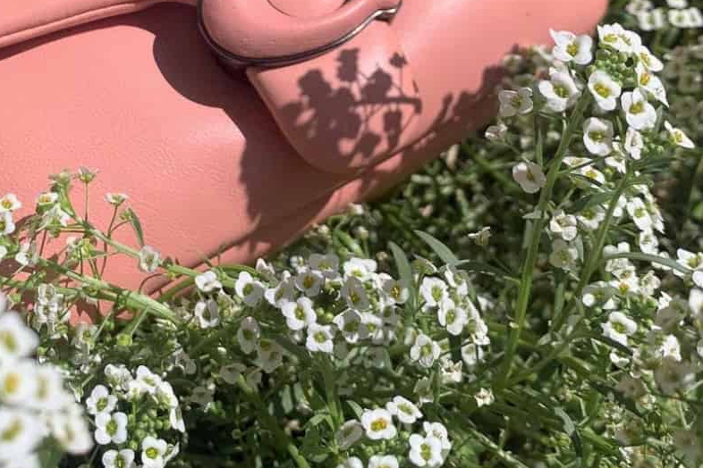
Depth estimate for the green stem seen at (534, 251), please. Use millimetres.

411 millimetres

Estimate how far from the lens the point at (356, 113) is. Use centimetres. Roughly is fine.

47 centimetres

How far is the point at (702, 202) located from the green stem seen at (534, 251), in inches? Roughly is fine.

8 inches

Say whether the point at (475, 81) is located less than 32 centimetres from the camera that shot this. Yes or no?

No

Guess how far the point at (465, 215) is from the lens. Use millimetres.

575 millimetres

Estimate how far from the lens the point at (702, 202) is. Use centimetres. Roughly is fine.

58 centimetres

